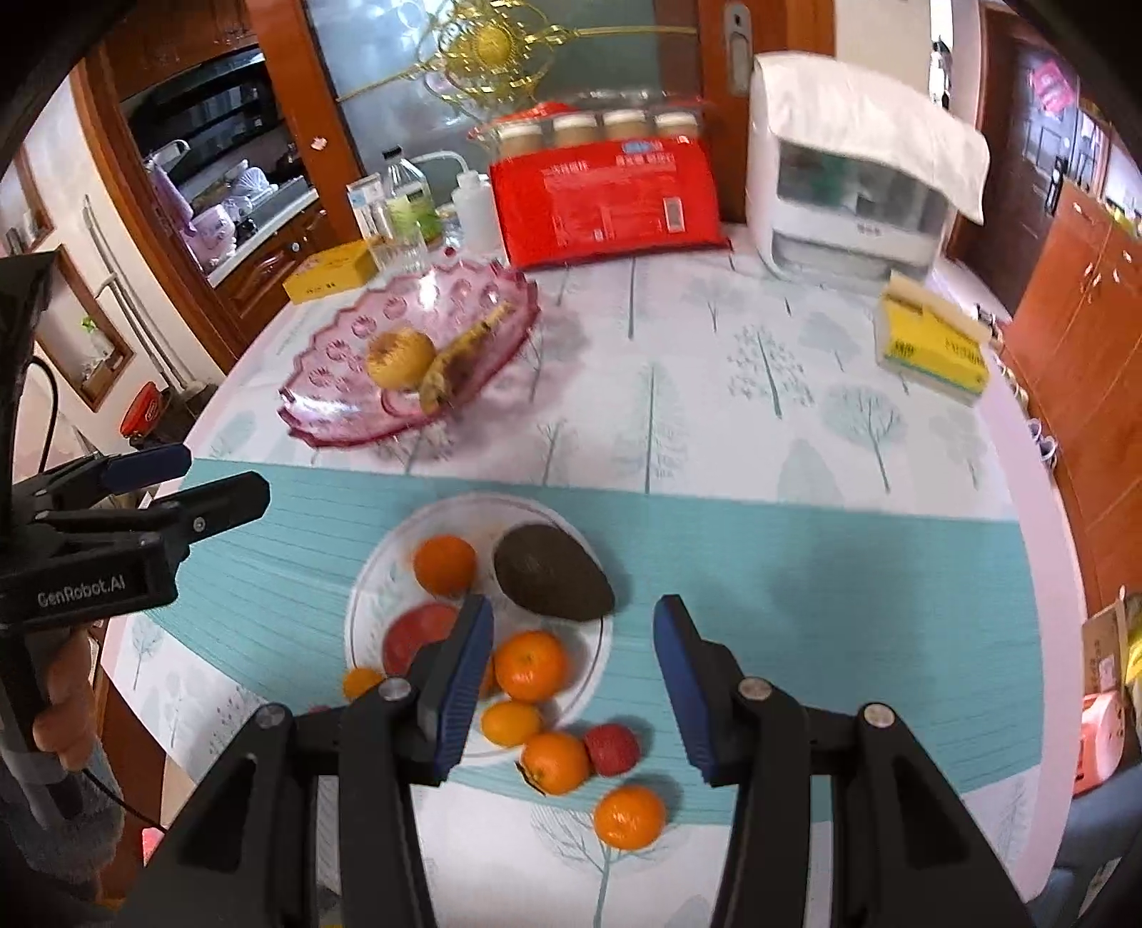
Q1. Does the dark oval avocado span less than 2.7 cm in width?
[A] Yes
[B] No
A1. B

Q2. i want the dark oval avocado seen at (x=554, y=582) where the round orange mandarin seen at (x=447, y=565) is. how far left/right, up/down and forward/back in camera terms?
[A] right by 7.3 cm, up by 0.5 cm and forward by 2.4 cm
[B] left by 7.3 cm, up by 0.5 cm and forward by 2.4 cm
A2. B

